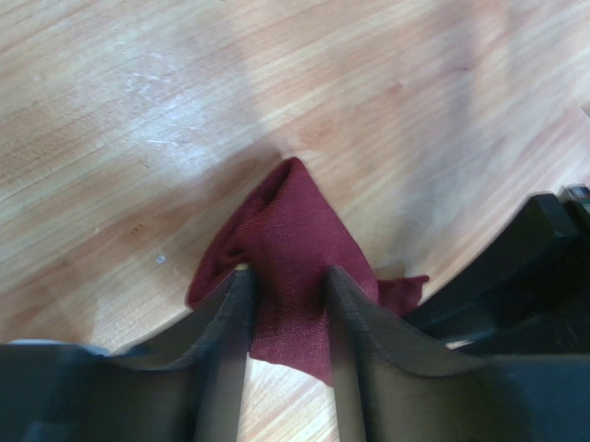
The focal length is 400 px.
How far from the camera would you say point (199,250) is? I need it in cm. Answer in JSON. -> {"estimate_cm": 15.9}
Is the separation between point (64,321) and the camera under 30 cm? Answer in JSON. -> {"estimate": true}
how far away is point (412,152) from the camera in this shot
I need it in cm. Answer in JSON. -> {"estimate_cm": 21.5}
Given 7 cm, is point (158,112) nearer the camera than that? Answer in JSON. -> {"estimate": false}
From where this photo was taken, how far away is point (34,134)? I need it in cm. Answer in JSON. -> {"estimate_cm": 11.4}
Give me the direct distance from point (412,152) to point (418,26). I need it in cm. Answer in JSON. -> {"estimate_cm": 6.2}
